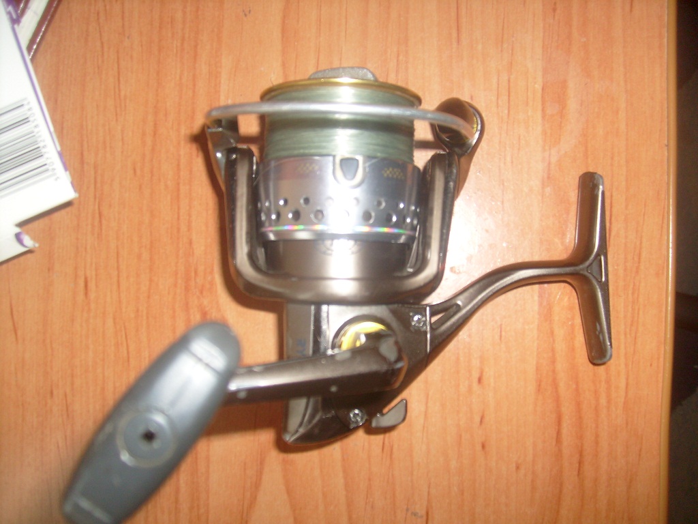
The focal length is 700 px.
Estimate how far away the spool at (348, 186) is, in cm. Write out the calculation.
Endpoints: (337, 67), (337, 279)
Actual span ≈ 6.6 cm
Apparent span = 279 - 67 = 212 px
Distance from the camera = focal length * actual span / apparent span = 700 * 6.6 / 212 = 21.8 cm
